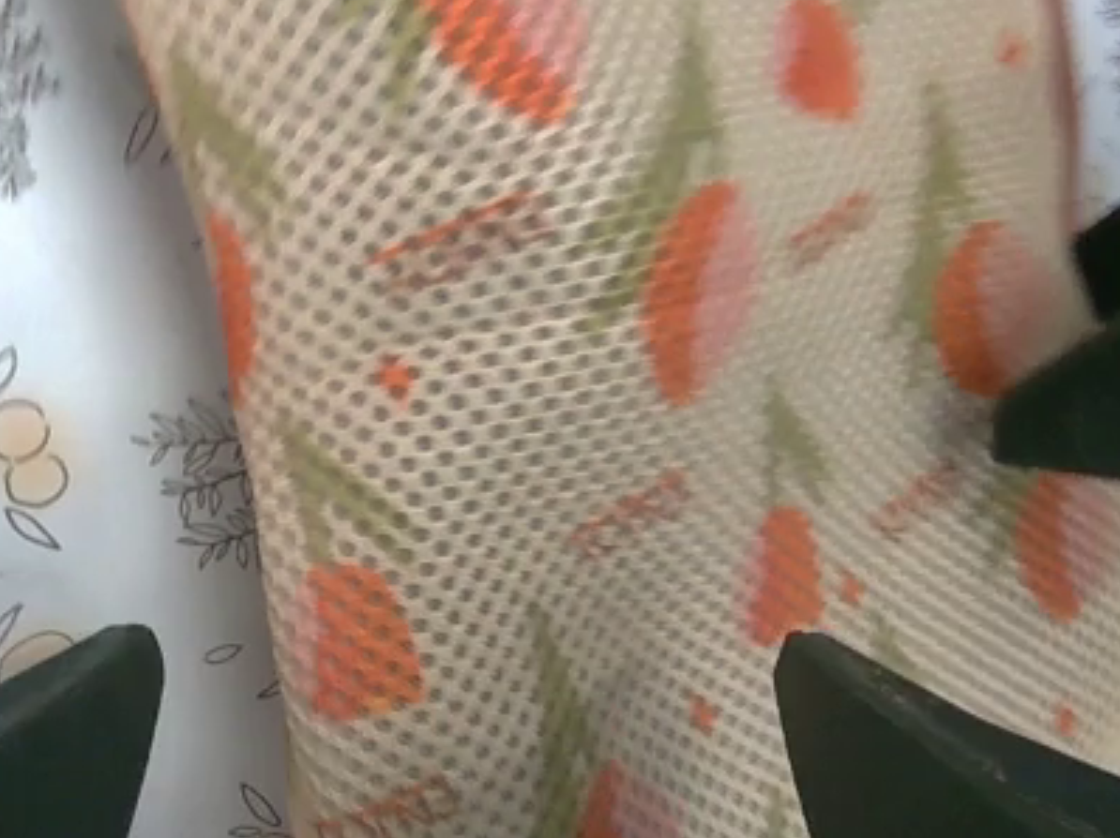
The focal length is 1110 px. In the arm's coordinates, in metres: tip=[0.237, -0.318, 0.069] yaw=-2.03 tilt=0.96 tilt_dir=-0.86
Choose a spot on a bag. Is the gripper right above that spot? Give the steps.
Bag: at (631, 167)
Spot straight below the gripper: (462, 654)
Error right in the picture ≈ 0.017 m
Error up in the picture ≈ 0.065 m
Picture right, in the arm's axes = (cos(yaw), sin(yaw)) = (cos(-2.03), sin(-2.03)) = (-0.443, -0.896)
Picture up, in the arm's axes = (-sin(yaw), cos(yaw)) = (0.896, -0.443)
Move = error right × picture right + error up × picture up = 0.017 × (-0.443, -0.896) + 0.065 × (0.896, -0.443) = (0.051, -0.044) m
New position = tip + move = (0.237, -0.318) + (0.051, -0.044) = (0.288, -0.362) m
Length of the move = √(0.051² + (-0.044)²) = 0.067 m
Lined up (within 0.02 m)? 0.067 ≥ 0.02, so no
